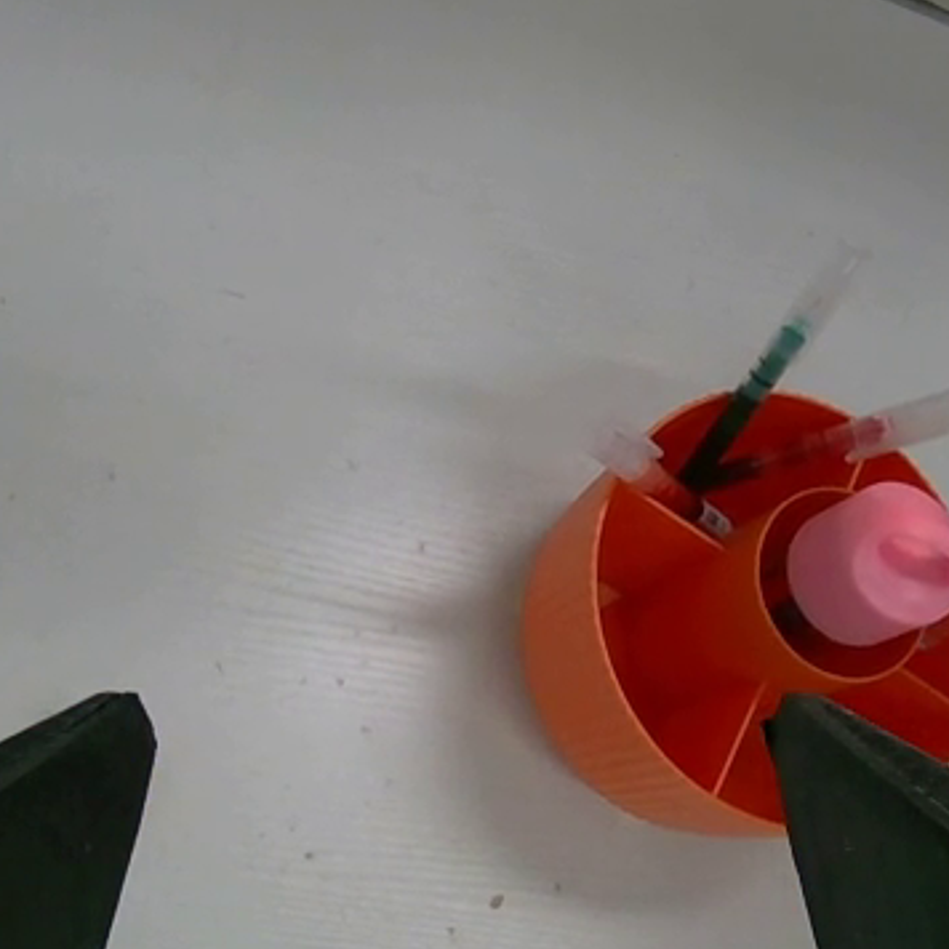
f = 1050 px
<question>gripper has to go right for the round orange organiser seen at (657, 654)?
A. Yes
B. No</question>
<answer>A. Yes</answer>
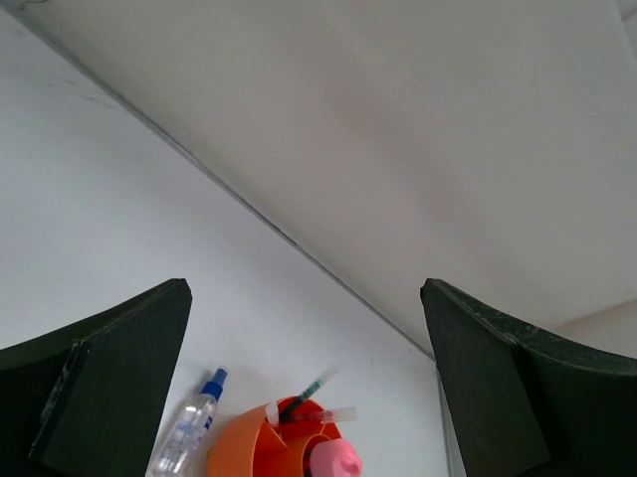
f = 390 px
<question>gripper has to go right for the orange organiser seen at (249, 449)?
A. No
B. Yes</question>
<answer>A. No</answer>
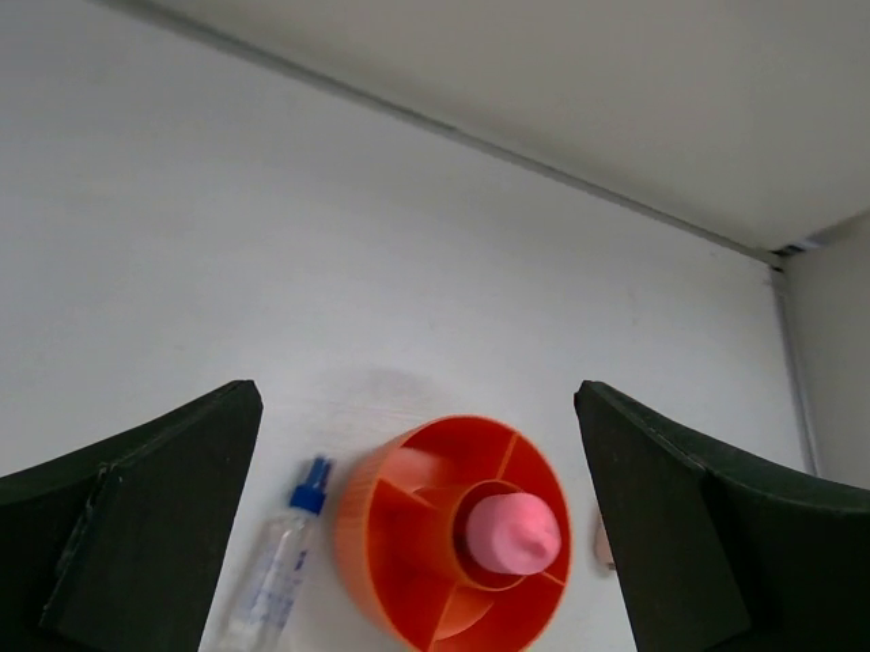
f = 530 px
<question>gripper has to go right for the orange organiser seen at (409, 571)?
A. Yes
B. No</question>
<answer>B. No</answer>
